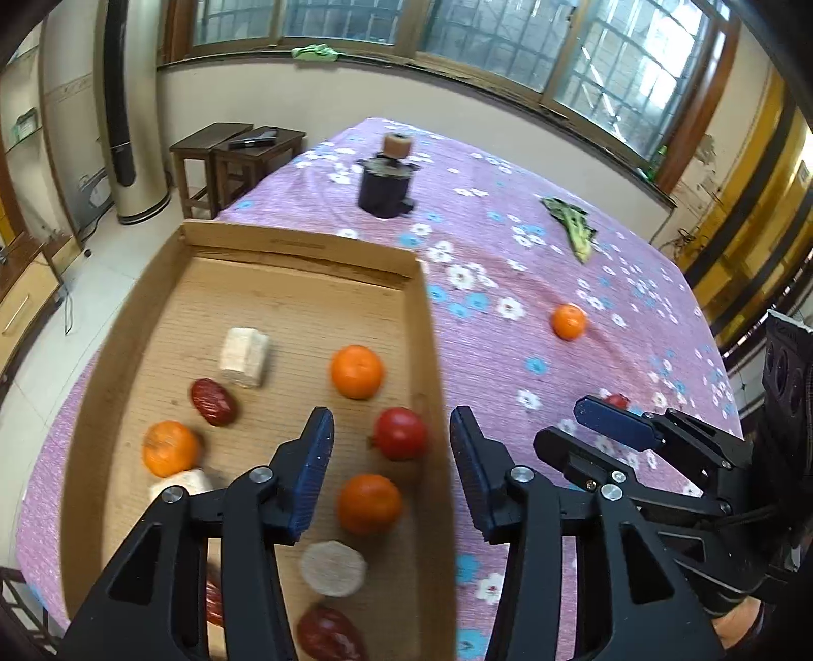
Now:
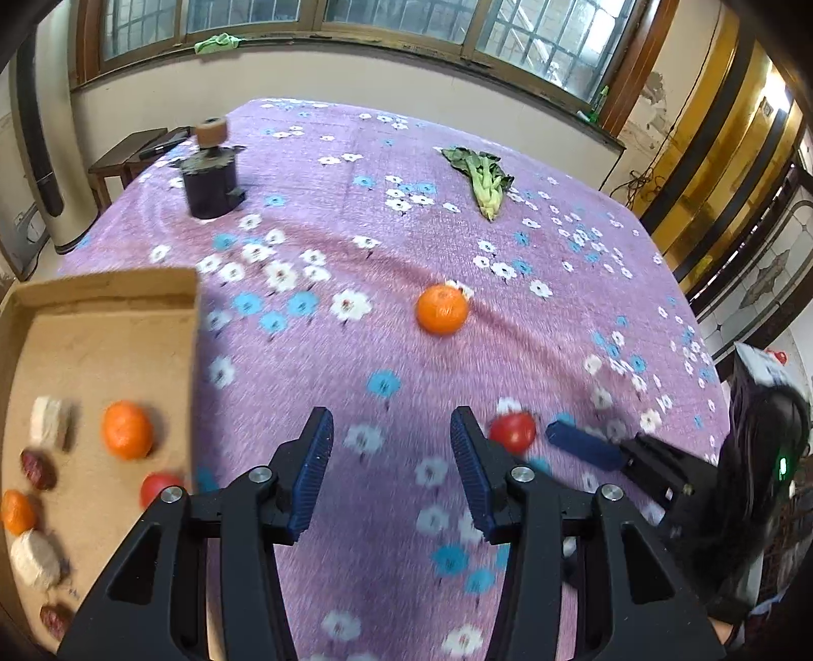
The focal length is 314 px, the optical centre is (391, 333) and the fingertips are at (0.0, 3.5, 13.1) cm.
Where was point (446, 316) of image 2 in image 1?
[574, 326]
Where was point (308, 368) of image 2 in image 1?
[488, 347]
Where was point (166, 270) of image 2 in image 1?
[391, 249]
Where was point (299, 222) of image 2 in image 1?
[461, 239]
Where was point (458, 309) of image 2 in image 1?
[581, 322]
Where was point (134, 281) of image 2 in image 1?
[353, 251]
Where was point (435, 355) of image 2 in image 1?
[563, 352]
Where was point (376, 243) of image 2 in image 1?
[524, 268]
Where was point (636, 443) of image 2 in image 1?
[667, 419]
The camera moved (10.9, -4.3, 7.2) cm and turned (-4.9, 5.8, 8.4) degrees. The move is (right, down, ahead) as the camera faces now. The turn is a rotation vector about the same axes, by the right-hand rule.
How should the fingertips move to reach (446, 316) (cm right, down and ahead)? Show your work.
Same point in image 1: (574, 326)
Lens distortion: too large to triangulate
Estimated depth ≈ 21.0 cm
Right of the camera = (x - centre x) * depth / focal length = (446 - 391) * 21.0 / 314 = 3.7 cm
Down from the camera = (y - centre y) * depth / focal length = (316 - 333) * 21.0 / 314 = -1.1 cm
Offset = (right, down, depth) - fingertips = (3.7, -1.1, 21.0) - (0.0, 3.5, 13.1) = (3.7, -4.6, 7.9) cm
Would the fingertips close on that exact spot? no
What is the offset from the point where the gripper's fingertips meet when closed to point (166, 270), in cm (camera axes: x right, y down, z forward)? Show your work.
Same point in image 1: (391, 249)
Lens distortion: too large to triangulate
Estimated depth ≈ 16.1 cm
Right of the camera ≈ -14.4 cm
Down from the camera ≈ -4.0 cm
Offset = (right, down, depth) - fingertips = (-14.4, -4.0, 16.1) - (0.0, 3.5, 13.1) = (-14.4, -7.5, 3.0) cm
Would the fingertips close on that exact spot? no
